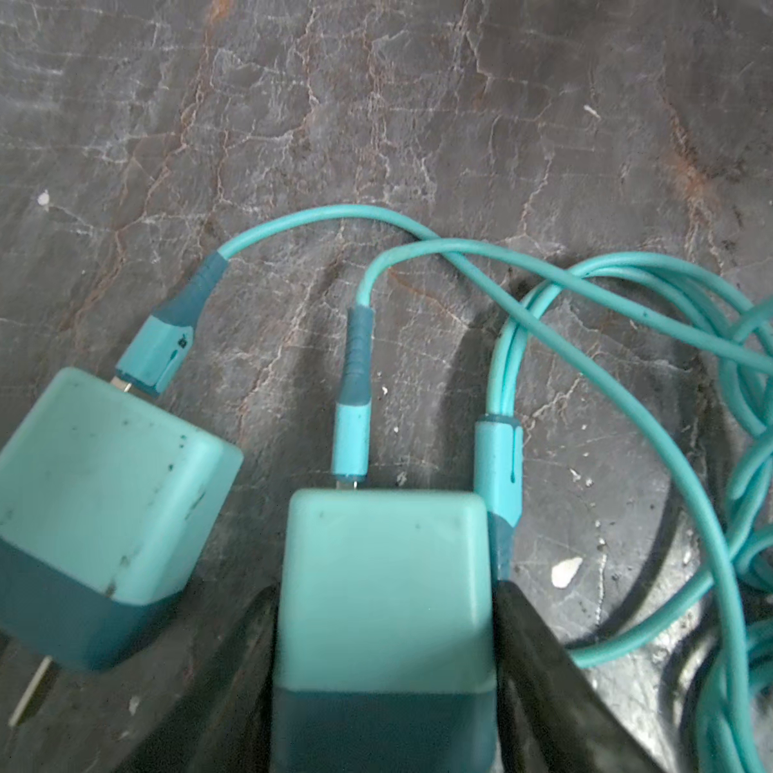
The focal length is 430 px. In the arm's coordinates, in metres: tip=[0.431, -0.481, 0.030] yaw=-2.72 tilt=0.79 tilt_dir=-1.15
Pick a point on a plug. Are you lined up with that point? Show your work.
Plug: at (382, 667)
Where the gripper would land if it went straight down: (385, 616)
Gap right in the image ~ -0.001 m
Gap up in the image ~ -0.004 m
Image right, in the arm's axes = (cos(yaw), sin(yaw)) = (cos(-2.72), sin(-2.72)) = (-0.912, -0.409)
Image up, in the arm's axes = (-sin(yaw), cos(yaw)) = (0.409, -0.912)
Move = gap right * image right + gap up * image up = -0.001 * (-0.912, -0.409) + (-0.004) * (0.409, -0.912) = (-0.001, 0.004) m
Goal = tip + move = (0.431, -0.481) + (-0.001, 0.004) = (0.430, -0.477) m
Distance to move = sqrt((-0.001)**2 + 0.004**2) = 0.004 m
Lined up (within 0.02 m)? 0.004 < 0.02, so yes
